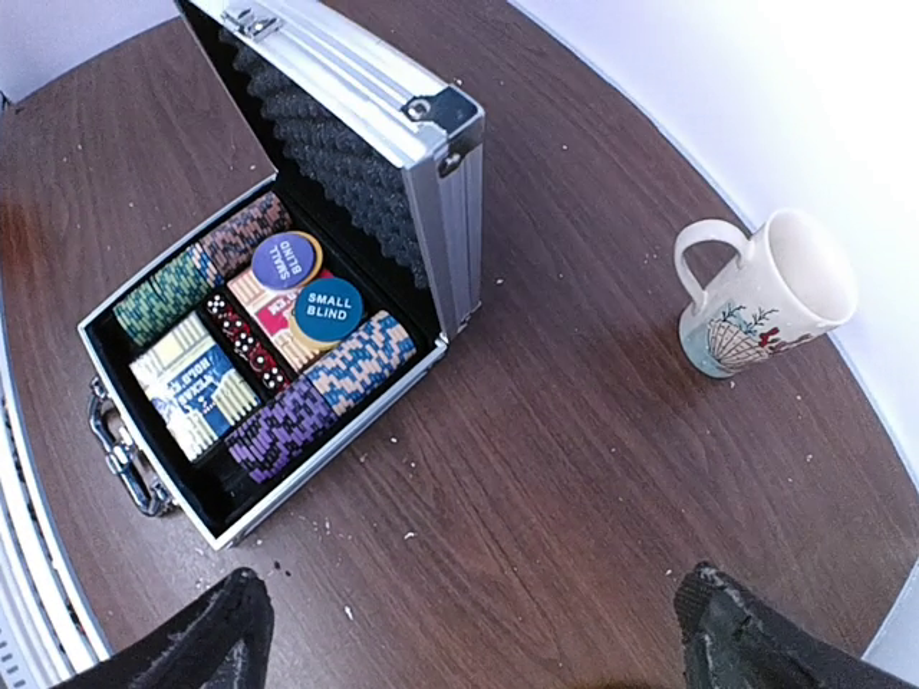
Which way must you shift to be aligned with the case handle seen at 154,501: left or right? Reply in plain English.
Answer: Left for the case handle seen at 154,501.
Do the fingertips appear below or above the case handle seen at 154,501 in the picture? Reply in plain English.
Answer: The fingertips appear below the case handle seen at 154,501 in the picture.
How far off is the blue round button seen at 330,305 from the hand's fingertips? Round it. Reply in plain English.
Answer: I'd put it at 0.26 m.
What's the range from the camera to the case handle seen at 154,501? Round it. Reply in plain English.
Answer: Somewhere near 0.28 m.
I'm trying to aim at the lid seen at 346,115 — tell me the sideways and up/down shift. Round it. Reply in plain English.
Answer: It needs 0.04 m to the left and 0.10 m up.
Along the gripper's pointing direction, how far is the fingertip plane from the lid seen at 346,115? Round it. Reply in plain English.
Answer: Close to 0.09 m.
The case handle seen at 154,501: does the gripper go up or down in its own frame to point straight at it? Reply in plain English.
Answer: For pointing at the case handle seen at 154,501, the required vertical shift in the gripper's frame is down.
